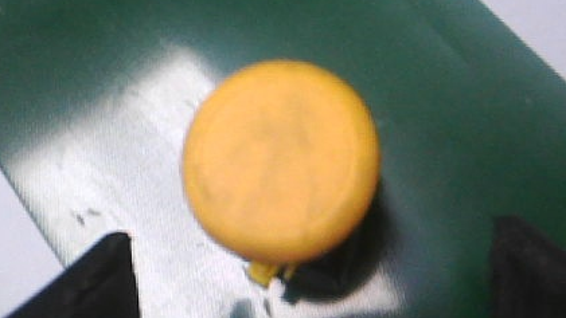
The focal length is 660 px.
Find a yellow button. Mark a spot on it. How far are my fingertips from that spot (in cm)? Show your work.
Where the fingertips would meet: pixel (323, 277), depth: about 11.7 cm
Yellow button: pixel (281, 145), depth: about 11.9 cm
Ahead = object depth - fingertip depth = 11.9 - 11.7 = 0.2 cm
Right of the fingertips: about -0.7 cm
Down from the fingertips: about -2.3 cm
Distance = sqrt(ahead^2 + right^2 + down^2) = sqrt(0.2^2 + (-0.7)^2 + (-2.3)^2) = 2.4 cm
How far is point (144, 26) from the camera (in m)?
0.216
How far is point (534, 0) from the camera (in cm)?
28.3
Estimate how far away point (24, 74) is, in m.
0.214
